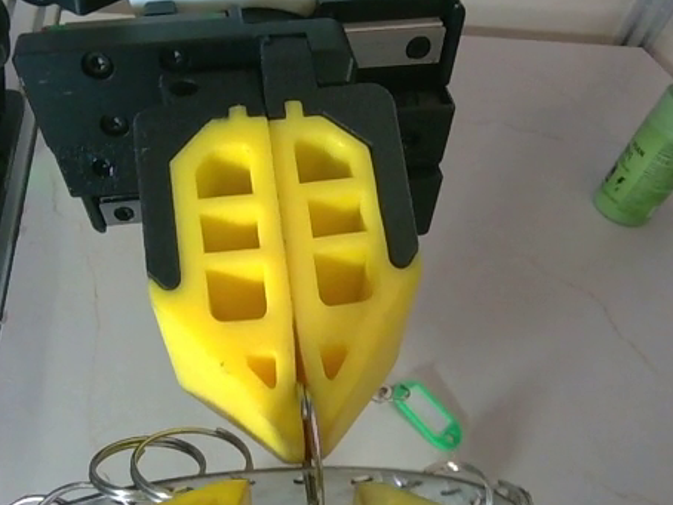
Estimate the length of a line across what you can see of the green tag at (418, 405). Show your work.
True size ≈ 4.8 cm
Endpoints: (397, 385), (457, 444)
Size in the image = sqrt((457 - 397)^2 + (444 - 385)^2) = 84 px
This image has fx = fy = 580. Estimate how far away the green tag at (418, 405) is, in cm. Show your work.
Depth = focal length * true size / size in the image = 580 * 4.8 / 84 = 33.1 cm
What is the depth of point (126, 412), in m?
0.320
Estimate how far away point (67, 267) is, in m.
0.381
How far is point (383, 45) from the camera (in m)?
0.142
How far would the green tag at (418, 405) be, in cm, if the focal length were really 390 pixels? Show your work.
Depth = focal length * true size / size in the image = 390 * 4.8 / 84 = 22.3 cm
